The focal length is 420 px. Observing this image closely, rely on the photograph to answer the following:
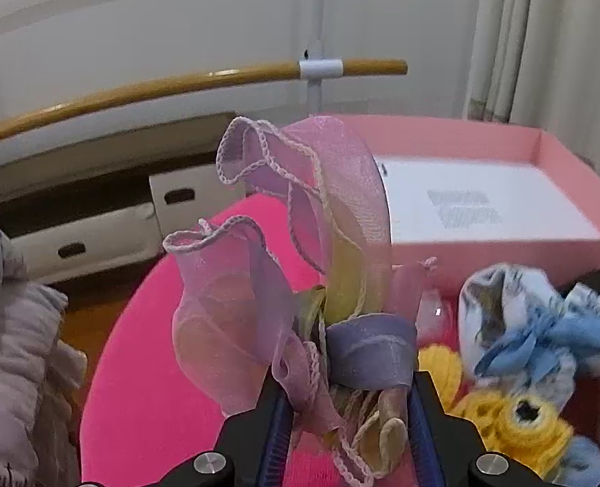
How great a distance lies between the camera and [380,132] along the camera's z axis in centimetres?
48.6

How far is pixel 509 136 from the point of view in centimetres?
49.8

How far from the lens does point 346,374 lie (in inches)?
4.27

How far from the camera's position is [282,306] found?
0.110 meters

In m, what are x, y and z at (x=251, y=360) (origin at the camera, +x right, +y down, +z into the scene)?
(-0.014, 0.031, 0.115)

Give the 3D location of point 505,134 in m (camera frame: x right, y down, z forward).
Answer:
(0.258, -0.140, 0.498)

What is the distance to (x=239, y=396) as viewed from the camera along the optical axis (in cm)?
11.9

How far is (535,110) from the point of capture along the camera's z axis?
1.485 metres

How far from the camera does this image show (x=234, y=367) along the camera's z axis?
116 mm

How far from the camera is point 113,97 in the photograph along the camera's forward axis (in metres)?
1.248

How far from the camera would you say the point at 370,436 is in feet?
0.336

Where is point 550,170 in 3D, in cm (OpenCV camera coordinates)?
(31.0, -9.3, 47.5)
